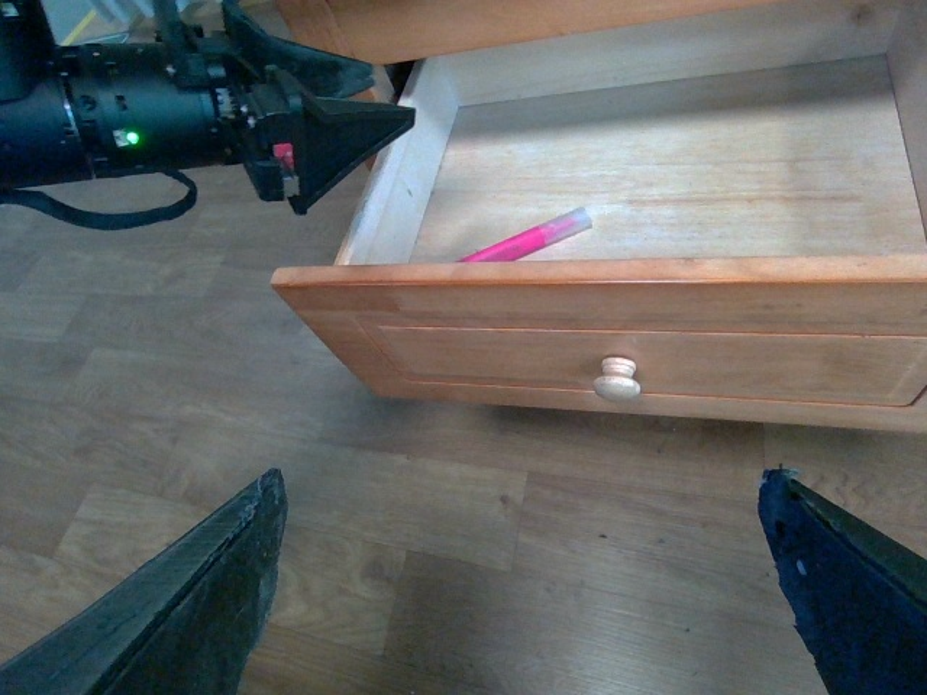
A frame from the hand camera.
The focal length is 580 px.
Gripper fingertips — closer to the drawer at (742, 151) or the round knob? round knob
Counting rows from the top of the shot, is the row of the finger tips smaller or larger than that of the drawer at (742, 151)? larger
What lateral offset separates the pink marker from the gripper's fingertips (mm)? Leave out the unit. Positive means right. +44
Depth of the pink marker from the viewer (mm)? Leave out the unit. 409
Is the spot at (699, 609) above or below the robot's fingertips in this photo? below
